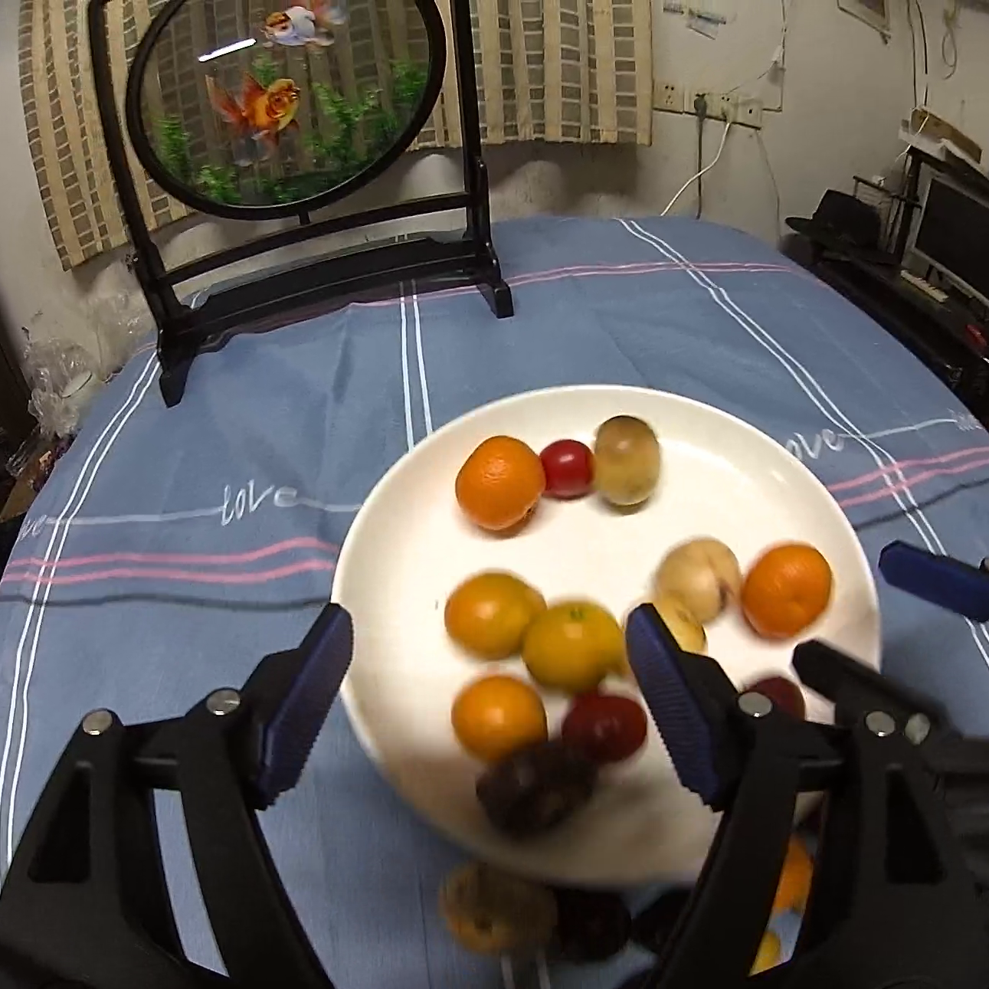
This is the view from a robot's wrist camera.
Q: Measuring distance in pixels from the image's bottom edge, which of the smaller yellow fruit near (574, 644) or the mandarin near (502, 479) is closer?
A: the smaller yellow fruit
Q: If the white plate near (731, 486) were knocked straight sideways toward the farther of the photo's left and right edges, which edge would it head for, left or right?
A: left
